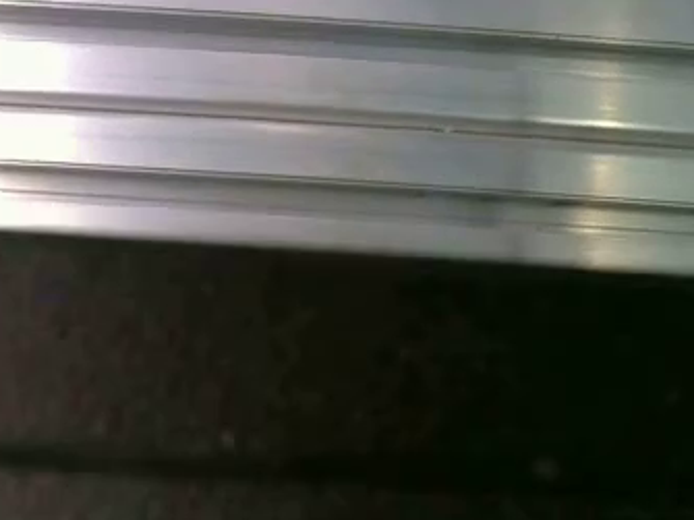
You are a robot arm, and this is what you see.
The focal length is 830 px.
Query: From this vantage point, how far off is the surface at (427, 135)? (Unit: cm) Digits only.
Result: 21.8
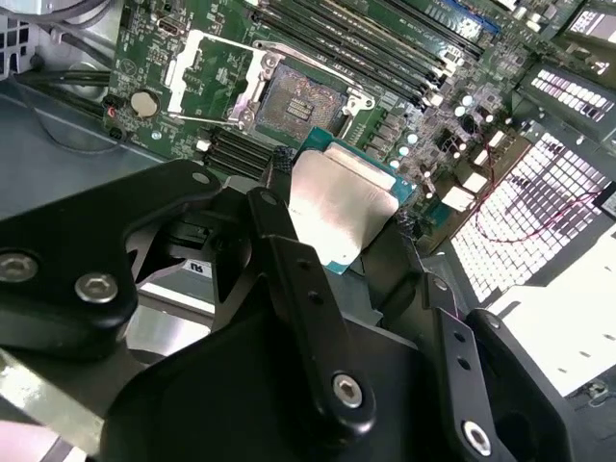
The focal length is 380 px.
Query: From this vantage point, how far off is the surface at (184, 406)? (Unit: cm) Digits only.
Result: 5.5
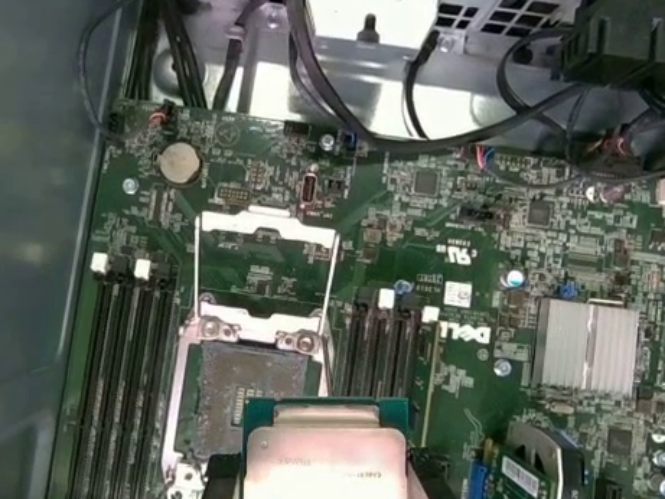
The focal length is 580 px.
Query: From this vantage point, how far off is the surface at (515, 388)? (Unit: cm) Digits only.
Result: 28.6
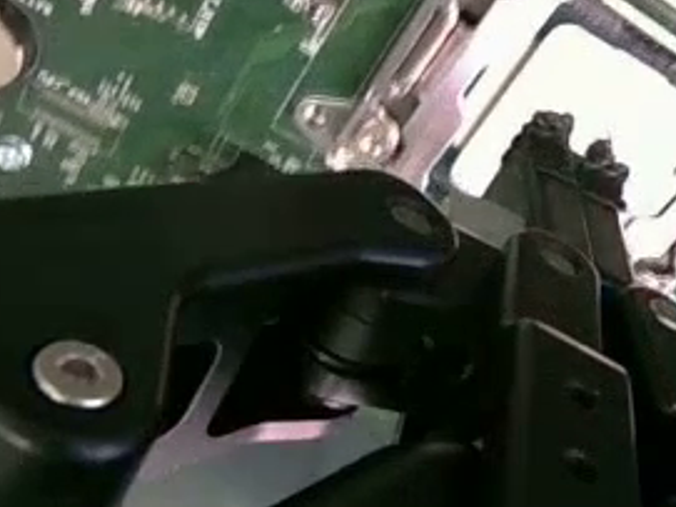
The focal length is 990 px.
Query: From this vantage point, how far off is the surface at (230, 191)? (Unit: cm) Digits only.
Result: 10.4
